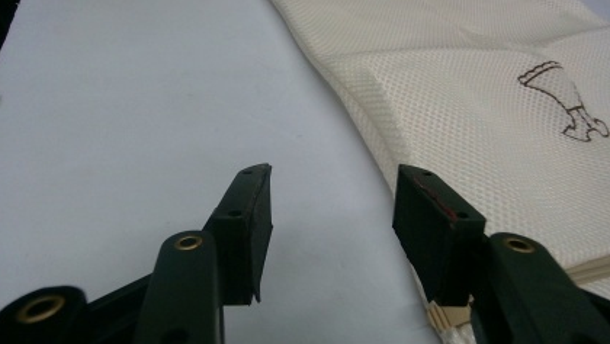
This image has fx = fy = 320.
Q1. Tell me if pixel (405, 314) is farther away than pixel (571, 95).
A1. No.

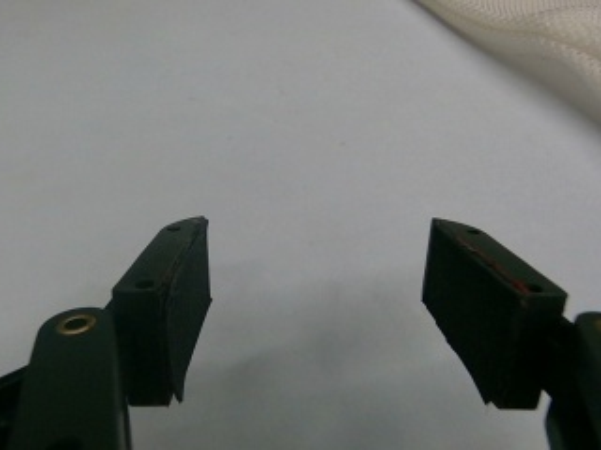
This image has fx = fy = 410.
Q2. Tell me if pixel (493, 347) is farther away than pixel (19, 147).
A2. No.

